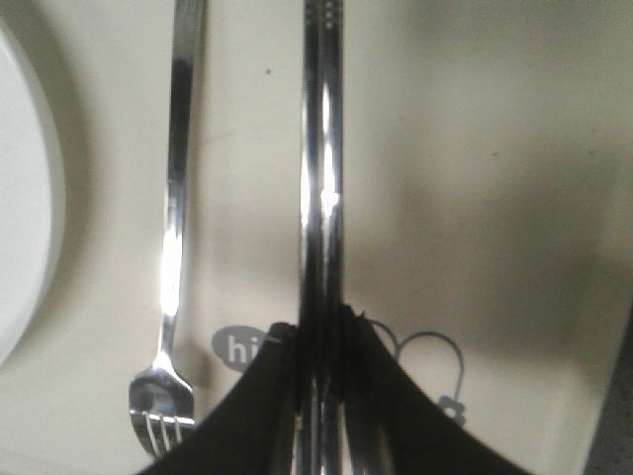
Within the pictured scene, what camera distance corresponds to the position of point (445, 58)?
0.153 m

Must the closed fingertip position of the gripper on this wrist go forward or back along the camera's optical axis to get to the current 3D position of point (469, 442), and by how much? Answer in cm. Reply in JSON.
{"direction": "back", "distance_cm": 5.0}

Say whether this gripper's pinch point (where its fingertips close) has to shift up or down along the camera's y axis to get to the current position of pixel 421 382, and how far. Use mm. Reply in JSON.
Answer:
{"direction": "down", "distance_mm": 23}

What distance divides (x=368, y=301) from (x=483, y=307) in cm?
3.8

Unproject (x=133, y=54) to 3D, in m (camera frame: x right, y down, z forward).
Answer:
(-0.061, -0.058, 0.166)

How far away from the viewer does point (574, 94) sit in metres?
0.149

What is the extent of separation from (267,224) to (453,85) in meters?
0.076

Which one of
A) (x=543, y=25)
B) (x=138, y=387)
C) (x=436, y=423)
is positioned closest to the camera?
(x=436, y=423)

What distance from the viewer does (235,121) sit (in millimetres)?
165

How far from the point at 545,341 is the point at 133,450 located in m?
0.158

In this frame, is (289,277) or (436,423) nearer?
(436,423)

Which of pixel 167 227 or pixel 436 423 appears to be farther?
pixel 167 227

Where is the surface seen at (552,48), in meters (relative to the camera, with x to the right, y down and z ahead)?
(0.072, -0.053, 0.148)

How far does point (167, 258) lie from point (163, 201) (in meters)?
0.021

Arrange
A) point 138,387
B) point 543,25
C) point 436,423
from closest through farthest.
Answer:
point 436,423 < point 543,25 < point 138,387

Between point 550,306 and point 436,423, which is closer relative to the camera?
point 436,423

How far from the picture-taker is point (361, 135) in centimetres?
16.0

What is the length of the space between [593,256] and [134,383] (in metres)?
0.158

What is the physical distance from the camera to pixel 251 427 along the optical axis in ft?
0.238

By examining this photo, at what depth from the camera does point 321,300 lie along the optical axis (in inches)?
4.25

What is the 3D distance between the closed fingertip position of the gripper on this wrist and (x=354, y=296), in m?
0.055

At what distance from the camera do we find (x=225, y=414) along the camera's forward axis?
7.6 cm

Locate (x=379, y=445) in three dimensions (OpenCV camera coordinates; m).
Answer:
(0.009, 0.030, 0.068)

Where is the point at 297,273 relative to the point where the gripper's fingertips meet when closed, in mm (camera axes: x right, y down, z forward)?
(-9, -15, 55)

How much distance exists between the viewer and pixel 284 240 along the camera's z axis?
170mm

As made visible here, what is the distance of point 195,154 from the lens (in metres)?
0.169
